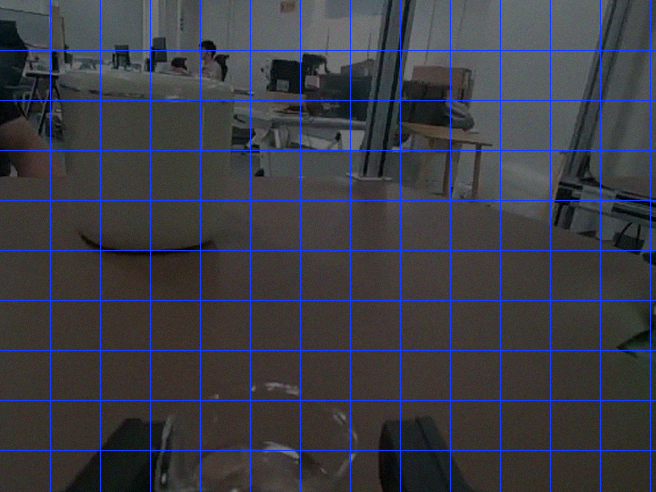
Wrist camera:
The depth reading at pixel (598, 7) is 3.21 m.
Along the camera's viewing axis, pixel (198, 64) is 6.07 m out.
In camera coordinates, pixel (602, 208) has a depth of 1.24 m.
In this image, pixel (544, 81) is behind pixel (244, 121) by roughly 1.08 m.
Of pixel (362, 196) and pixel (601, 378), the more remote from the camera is pixel (362, 196).
